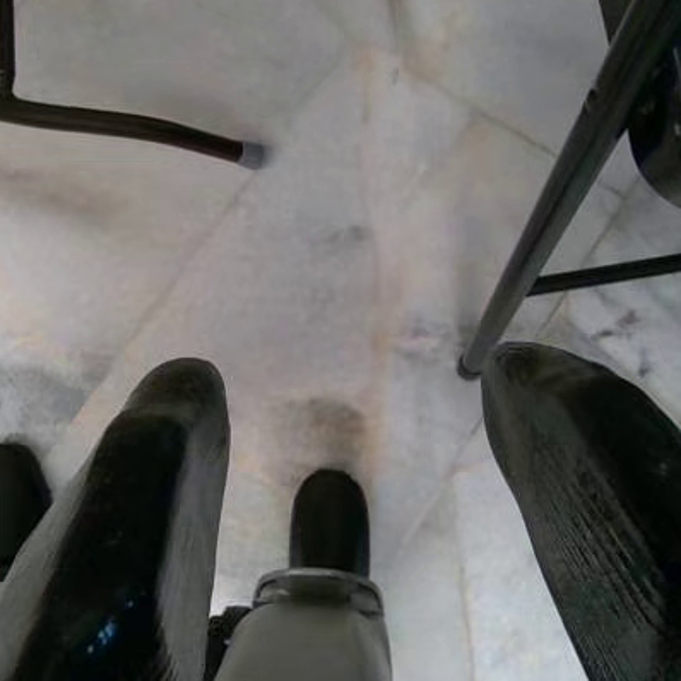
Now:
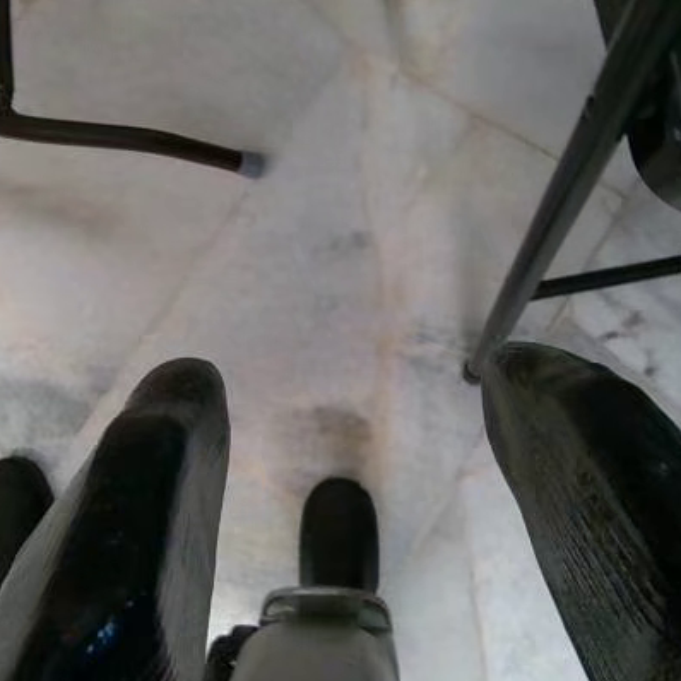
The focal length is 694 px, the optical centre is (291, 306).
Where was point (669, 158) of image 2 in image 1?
[669, 153]
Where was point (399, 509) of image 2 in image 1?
[391, 502]
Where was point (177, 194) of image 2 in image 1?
[176, 183]
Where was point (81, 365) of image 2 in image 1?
[76, 352]
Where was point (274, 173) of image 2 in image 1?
[274, 164]
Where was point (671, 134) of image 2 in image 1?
[671, 129]
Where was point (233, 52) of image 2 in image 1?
[235, 42]
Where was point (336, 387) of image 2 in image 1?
[331, 380]
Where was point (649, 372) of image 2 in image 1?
[643, 371]
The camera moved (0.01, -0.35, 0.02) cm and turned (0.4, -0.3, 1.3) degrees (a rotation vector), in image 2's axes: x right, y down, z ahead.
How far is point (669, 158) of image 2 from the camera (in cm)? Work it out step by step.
Match in image 1: (669, 153)
Lens distortion: small
Corrected for the turn = (669, 153) rotated by (-0.4, 0.3, -1.3) degrees = (670, 149)
Disparity in y = 149 - 158 = -9 px, too small to triangulate
Depth: about 29.6 cm
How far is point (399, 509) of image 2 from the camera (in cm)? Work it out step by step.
Match in image 1: (391, 502)
Lens distortion: small
Corrected for the turn = (391, 502) rotated by (-0.4, 0.3, -1.3) degrees = (399, 505)
Disparity in y = 505 - 509 = -4 px, too small to triangulate
Depth: about 64.3 cm
